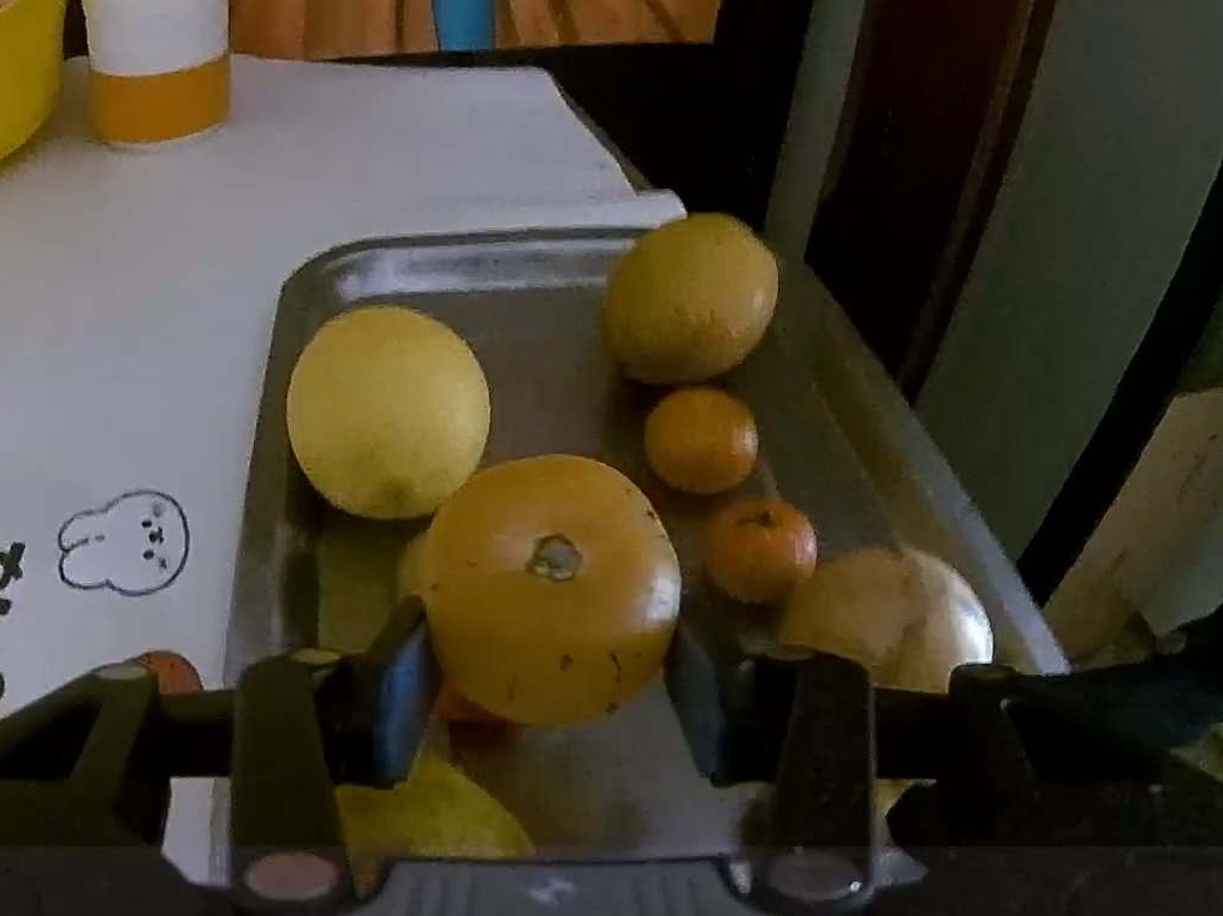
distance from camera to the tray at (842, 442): 0.29 m.
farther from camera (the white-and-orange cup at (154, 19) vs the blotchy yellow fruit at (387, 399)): The white-and-orange cup.
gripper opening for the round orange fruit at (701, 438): 0.03 m.
